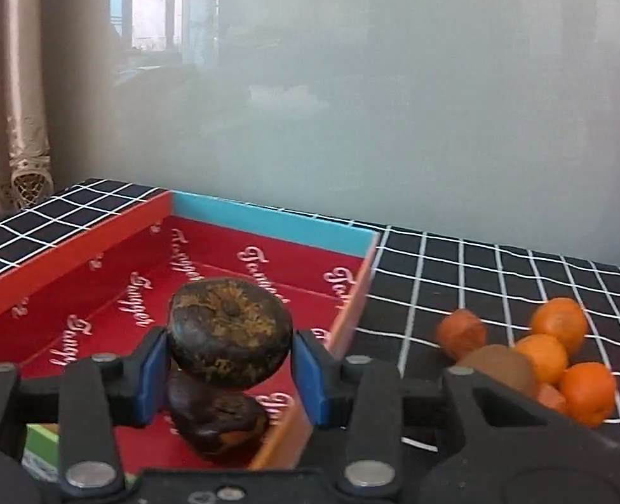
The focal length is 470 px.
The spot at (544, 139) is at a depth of 44.8 cm.
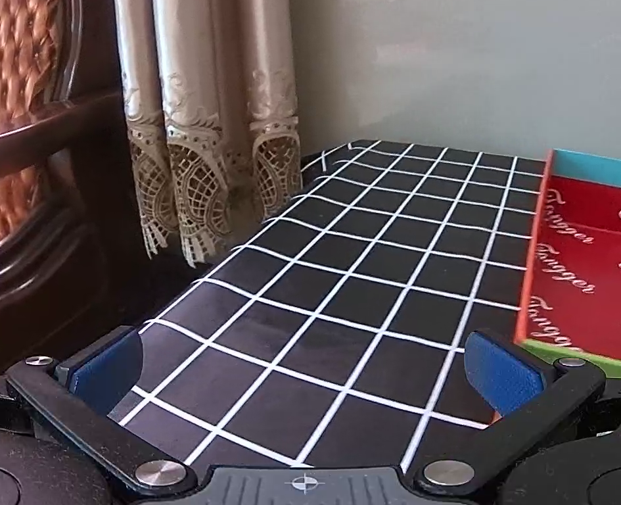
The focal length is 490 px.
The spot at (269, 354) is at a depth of 24.6 cm.
